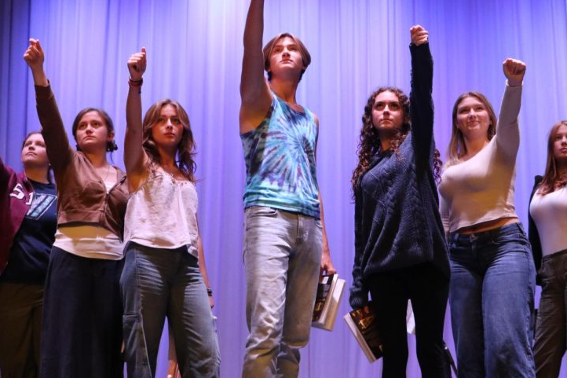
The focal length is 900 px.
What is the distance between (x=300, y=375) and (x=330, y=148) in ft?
4.58

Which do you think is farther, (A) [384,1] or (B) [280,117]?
(A) [384,1]

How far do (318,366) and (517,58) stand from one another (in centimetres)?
227

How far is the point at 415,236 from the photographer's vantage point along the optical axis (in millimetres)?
2771

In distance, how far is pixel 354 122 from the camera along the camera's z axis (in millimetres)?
5590

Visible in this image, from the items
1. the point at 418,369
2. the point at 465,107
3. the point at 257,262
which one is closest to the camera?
the point at 257,262

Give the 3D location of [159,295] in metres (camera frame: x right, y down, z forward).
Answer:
(-0.39, 0.33, 2.81)

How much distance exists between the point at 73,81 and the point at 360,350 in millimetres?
2504

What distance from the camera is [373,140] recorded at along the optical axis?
3.13 metres

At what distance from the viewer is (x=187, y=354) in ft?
9.34

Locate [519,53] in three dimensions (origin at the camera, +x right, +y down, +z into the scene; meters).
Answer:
(1.48, -0.85, 5.65)

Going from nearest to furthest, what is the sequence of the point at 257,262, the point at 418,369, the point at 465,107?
the point at 257,262, the point at 465,107, the point at 418,369

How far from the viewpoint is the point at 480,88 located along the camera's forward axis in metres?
5.57

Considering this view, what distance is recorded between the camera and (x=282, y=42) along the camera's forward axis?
3.04m

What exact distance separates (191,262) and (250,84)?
2.00 feet

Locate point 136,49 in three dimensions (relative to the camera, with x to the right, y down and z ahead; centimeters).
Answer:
(-96, -91, 582)

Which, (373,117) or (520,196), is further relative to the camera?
(520,196)

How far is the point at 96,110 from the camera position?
3351mm

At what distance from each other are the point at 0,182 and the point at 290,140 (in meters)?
1.20

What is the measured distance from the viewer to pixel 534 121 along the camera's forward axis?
552 centimetres

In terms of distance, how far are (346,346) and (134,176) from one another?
270 cm

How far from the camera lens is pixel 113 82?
19.0 ft

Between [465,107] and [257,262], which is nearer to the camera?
[257,262]
